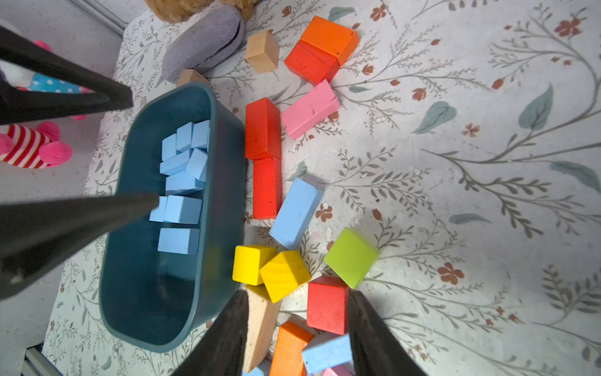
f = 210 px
For the fingers to point straight at the pink bar at <318, 105>, how much horizontal and vertical travel is needed in mm? Positive means right and up.
+18, +60
After a 100mm push forward along its pointing axis, is the end effector still shy of the grey pouch?
Yes
alignment move for the grey pouch in mm? Count right and up as positive.
-122, +124
What is the Euclidean distance from the gripper fingertips to the red cube at <328, 289> in mm?
72
After a 300mm push forward along its pointing axis, is the end effector still shy of the pink bar at <318, 105>?
No
